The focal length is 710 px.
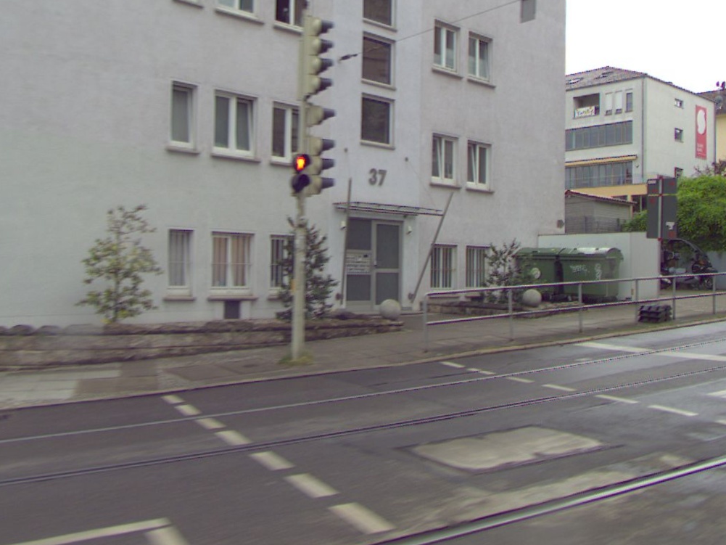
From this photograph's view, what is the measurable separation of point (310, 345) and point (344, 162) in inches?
237

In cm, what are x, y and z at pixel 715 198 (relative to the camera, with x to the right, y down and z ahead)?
(1281, -266, 2780)

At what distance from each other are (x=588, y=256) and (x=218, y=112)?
34.2ft

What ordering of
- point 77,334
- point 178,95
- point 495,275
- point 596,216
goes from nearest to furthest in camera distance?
point 77,334, point 178,95, point 495,275, point 596,216

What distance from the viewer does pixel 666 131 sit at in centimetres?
7046

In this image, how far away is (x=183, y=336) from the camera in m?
10.8

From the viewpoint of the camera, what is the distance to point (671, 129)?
240 ft

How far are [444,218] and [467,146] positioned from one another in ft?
7.64

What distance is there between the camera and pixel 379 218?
17.3 metres

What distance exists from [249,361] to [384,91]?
8918 millimetres

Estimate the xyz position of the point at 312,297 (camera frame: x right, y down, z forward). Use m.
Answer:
(-1.14, 0.53, 15.83)

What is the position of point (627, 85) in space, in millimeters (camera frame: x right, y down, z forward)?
(24045, -16603, 68009)

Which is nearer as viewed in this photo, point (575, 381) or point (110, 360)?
point (575, 381)

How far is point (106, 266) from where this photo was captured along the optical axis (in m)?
11.3

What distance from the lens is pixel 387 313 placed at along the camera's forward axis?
13.6 metres

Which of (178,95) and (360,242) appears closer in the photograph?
(178,95)

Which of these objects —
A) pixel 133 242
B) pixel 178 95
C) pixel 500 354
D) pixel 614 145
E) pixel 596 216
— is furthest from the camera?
pixel 614 145

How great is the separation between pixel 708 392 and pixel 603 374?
140 centimetres

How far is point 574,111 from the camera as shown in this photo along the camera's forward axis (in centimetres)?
7190

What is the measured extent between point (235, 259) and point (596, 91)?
6281cm

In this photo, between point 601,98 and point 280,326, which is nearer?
point 280,326

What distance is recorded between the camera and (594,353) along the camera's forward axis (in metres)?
11.7

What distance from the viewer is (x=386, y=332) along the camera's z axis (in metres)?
13.1
